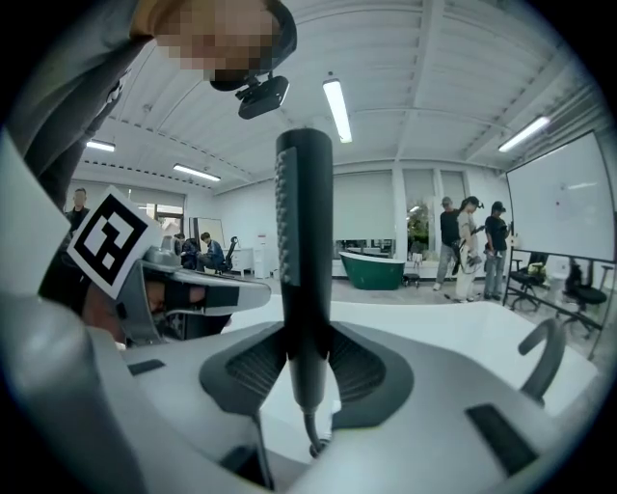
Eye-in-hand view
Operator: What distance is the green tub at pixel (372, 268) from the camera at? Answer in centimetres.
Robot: Around 241.8 cm.
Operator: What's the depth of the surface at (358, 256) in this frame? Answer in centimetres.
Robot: I'd say 274.0 cm.
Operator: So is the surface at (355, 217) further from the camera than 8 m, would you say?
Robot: no
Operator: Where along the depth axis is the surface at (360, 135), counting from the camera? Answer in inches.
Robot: It's about 85.8 in away.
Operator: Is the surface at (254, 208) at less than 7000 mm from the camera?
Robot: yes
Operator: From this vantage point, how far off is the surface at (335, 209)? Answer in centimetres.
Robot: Close to 330.0 cm.
